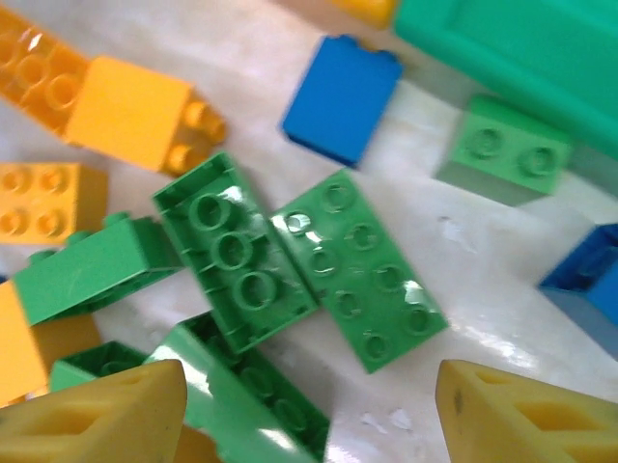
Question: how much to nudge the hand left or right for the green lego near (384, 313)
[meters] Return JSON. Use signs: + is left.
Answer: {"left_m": -0.024}

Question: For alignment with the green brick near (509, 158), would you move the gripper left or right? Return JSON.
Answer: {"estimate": "right"}

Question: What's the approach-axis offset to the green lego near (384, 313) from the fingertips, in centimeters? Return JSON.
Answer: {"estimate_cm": 3.2}

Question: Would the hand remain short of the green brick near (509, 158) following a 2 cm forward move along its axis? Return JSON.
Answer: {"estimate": true}

